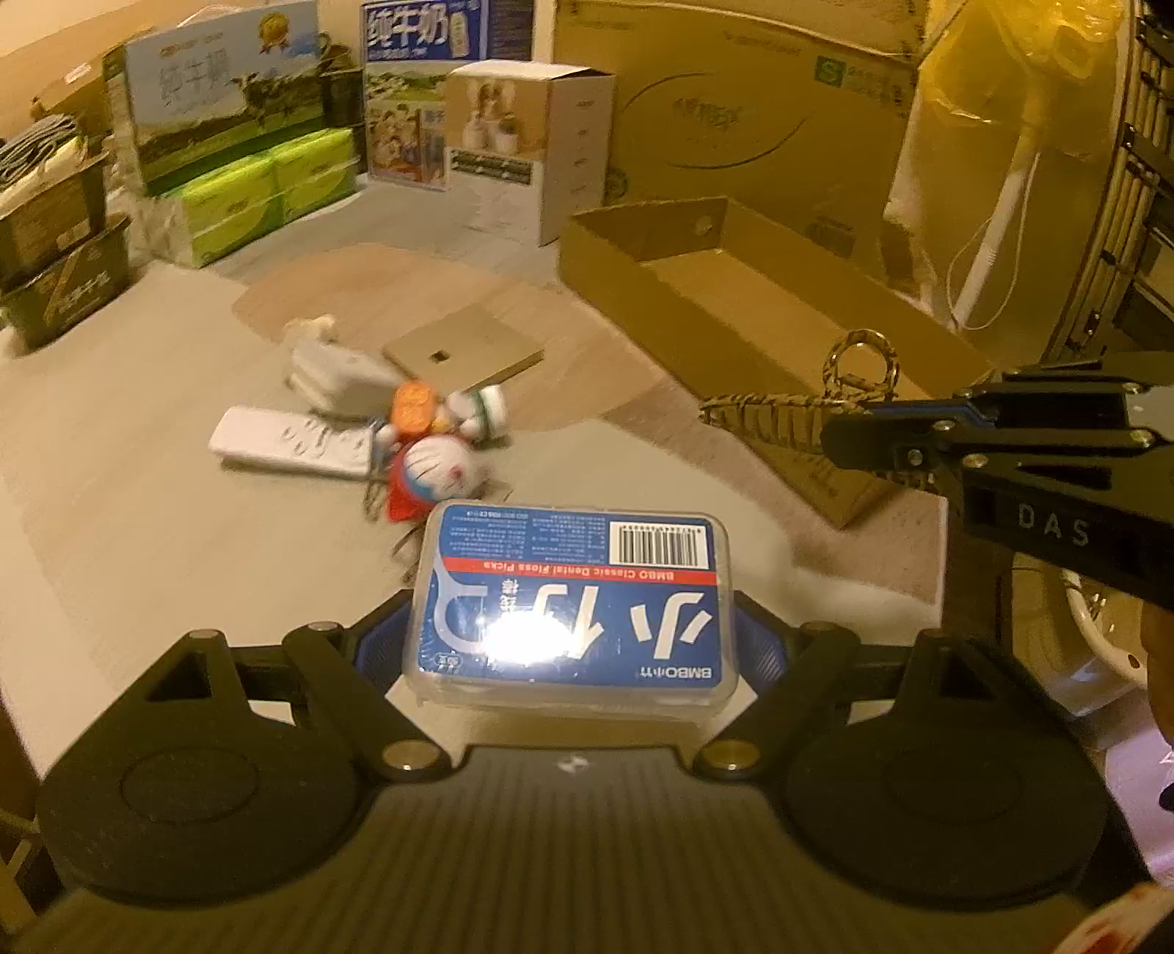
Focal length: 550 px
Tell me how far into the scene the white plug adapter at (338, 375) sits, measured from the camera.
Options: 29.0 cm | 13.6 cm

29.0 cm

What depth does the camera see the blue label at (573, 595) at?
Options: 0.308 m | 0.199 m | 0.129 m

0.129 m

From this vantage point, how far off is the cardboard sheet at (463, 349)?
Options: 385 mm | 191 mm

385 mm

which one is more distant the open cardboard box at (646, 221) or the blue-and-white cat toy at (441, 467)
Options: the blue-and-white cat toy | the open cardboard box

the open cardboard box

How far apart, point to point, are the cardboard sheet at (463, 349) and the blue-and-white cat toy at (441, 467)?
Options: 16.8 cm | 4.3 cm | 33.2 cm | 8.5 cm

16.8 cm

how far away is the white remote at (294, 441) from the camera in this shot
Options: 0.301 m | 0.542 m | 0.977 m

0.301 m

